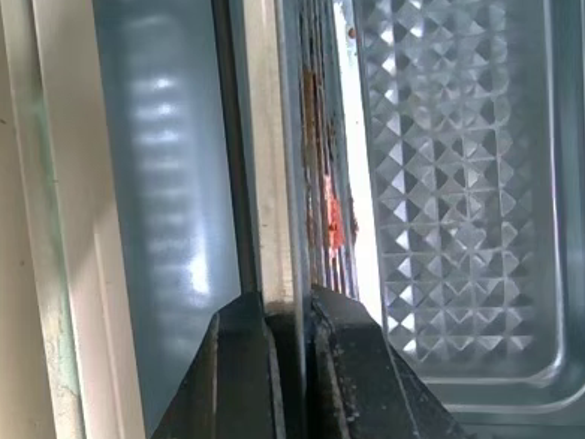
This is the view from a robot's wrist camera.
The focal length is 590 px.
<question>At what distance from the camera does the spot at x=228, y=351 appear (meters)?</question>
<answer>0.070 m</answer>
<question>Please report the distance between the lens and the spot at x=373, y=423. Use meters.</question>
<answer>0.063 m</answer>
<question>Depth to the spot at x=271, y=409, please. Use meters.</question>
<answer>0.063 m</answer>
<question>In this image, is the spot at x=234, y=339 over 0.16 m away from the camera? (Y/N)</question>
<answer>N</answer>
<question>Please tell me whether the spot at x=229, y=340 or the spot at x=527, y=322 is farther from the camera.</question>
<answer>the spot at x=527, y=322</answer>
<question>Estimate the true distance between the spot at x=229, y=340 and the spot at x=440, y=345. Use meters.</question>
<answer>0.325 m</answer>
